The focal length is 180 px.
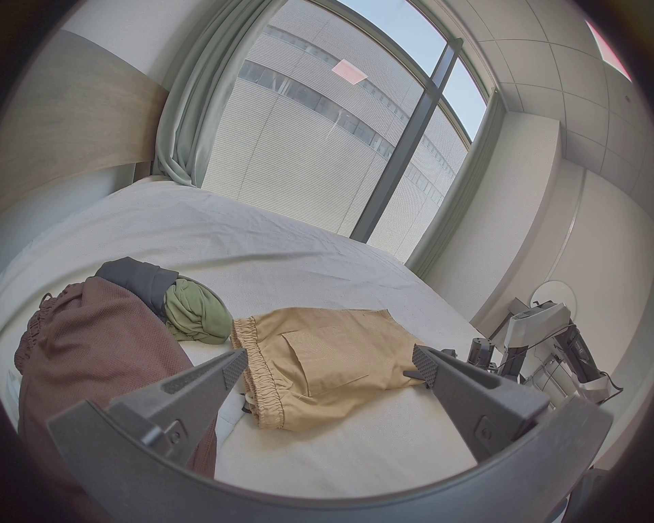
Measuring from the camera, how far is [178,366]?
0.154 m

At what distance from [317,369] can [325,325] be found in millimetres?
122

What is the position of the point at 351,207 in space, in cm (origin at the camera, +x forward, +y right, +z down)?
(148.4, 21.9, -47.2)

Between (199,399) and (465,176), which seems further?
(465,176)

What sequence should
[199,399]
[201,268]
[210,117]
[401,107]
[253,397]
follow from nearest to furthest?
[199,399], [253,397], [201,268], [210,117], [401,107]

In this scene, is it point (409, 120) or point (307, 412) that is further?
point (409, 120)

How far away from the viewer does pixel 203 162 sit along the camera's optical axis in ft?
2.660

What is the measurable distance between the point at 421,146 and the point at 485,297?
164.7 centimetres

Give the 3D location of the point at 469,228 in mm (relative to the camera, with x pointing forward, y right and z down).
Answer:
(1677, 1661, -382)

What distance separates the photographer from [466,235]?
66.89 inches

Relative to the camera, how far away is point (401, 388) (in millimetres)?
310

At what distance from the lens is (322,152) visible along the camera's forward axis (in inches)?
45.41

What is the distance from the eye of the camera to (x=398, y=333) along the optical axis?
0.433 meters

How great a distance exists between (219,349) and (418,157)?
6.135 feet

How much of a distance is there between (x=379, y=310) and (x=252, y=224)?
24.21 inches

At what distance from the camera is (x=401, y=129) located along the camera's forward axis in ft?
4.134

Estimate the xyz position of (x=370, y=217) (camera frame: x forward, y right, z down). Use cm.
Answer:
(148.9, 38.3, -38.2)

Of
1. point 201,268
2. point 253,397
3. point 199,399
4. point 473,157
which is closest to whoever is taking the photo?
point 199,399

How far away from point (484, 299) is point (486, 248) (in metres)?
0.557

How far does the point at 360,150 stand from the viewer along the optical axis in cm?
124.9

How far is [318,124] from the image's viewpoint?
1033 mm

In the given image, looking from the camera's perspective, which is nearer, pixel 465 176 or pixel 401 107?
pixel 401 107

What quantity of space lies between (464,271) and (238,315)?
7.199 ft
